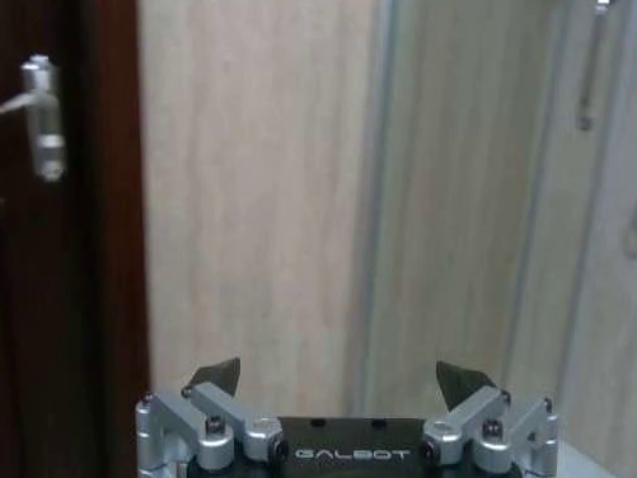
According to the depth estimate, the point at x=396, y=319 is 103.5 cm from the camera.
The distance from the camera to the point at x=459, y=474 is 12.6 cm.
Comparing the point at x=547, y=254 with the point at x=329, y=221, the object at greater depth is the point at x=547, y=254.
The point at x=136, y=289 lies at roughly 70.1 cm from the camera.
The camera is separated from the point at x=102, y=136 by 63.3 cm.
